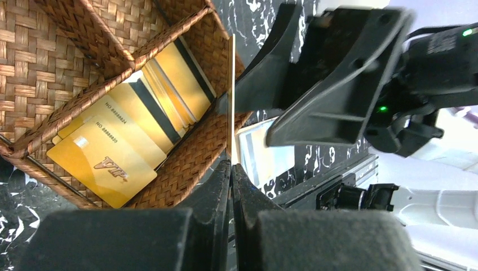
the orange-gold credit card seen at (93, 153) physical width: 5.5 centimeters
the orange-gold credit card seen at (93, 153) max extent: 8.4 centimeters
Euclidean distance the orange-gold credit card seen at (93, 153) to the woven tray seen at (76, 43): 9.8 centimeters
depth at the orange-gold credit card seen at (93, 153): 22.3 centimeters
